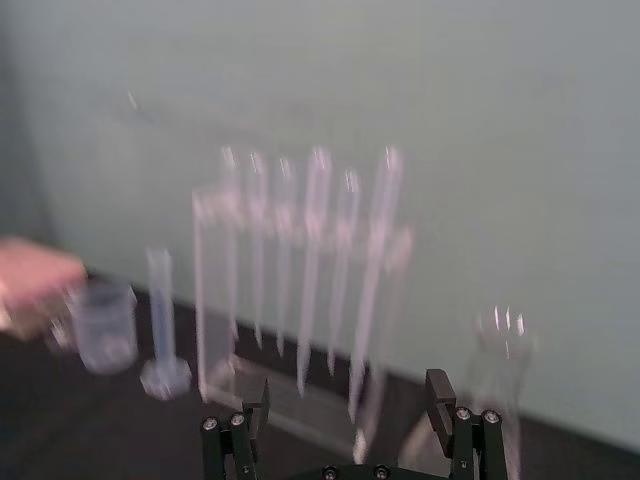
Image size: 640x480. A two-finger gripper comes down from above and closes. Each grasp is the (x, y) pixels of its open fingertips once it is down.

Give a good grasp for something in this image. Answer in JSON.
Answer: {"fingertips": [[60, 334], [147, 314]]}

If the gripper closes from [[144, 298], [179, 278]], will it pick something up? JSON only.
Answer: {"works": true}

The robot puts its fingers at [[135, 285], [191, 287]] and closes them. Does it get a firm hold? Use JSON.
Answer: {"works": false, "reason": "blocked"}

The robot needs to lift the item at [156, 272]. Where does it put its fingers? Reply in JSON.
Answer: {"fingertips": [[145, 299], [176, 276]]}

